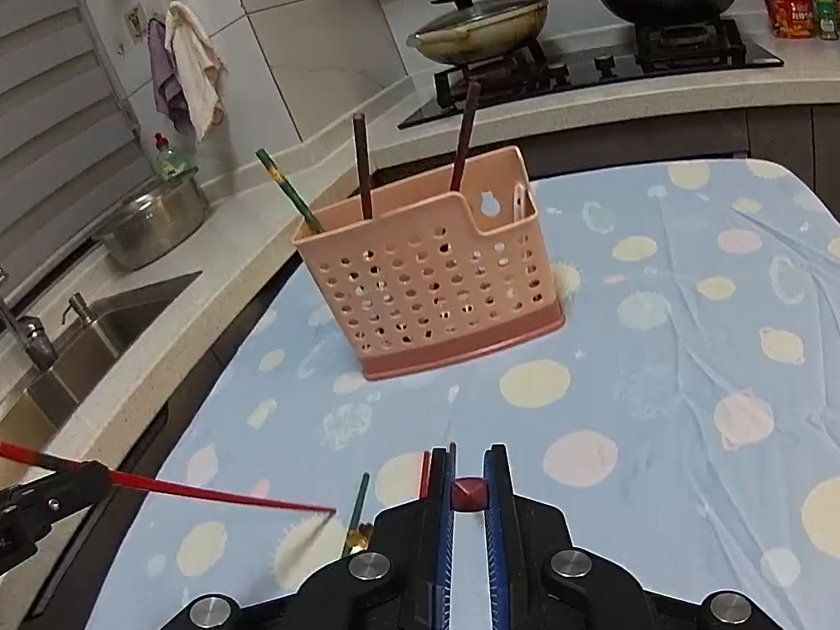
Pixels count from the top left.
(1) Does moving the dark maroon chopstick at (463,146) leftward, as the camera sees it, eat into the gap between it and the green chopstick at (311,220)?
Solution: yes
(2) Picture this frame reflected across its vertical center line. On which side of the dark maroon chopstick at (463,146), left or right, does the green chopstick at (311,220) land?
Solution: right
